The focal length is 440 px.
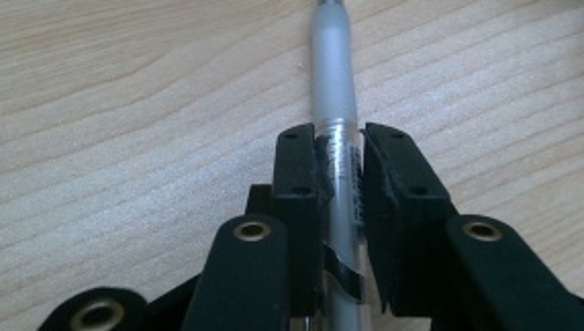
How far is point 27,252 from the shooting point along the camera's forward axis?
0.358 feet

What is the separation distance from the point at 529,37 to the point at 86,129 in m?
0.13

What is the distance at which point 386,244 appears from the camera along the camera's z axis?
80 mm

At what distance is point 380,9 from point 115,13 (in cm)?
8.5

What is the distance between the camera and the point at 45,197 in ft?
0.38

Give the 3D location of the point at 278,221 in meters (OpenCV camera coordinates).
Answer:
(-0.002, 0.009, 0.073)

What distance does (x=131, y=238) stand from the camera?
11.1 cm

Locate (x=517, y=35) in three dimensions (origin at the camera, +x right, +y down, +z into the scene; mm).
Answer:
(70, -40, 134)

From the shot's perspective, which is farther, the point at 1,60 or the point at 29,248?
the point at 1,60

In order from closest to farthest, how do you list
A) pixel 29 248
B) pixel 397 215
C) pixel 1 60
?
1. pixel 397 215
2. pixel 29 248
3. pixel 1 60

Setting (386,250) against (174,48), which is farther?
(174,48)

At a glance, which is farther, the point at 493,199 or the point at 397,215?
the point at 493,199

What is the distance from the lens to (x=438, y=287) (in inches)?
3.03

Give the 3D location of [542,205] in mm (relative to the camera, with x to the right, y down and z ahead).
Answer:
(64, 10, 113)

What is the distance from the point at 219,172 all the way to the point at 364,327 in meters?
0.05

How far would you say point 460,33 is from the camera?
134mm

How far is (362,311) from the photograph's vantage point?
8.5cm

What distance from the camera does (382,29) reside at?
0.14m

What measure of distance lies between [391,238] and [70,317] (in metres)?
0.05

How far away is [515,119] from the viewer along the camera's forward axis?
0.12 m

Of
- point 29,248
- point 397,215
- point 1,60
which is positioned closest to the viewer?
point 397,215

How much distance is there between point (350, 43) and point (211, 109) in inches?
1.75

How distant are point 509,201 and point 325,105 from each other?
5.5 cm
